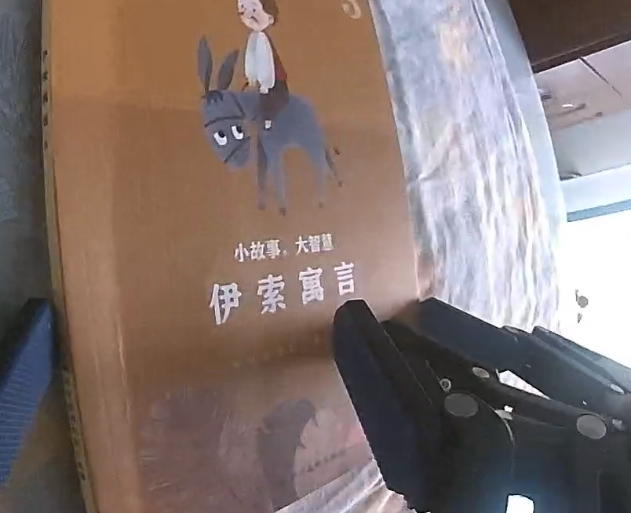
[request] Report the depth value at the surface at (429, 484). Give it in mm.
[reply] 74 mm
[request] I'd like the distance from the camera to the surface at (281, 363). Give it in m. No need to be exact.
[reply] 0.15 m
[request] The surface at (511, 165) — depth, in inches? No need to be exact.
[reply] 14 in
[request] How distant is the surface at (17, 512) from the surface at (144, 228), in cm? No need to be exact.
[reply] 9 cm
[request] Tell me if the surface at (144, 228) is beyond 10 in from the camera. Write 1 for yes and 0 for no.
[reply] 0
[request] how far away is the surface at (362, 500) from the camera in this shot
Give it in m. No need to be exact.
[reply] 0.20 m
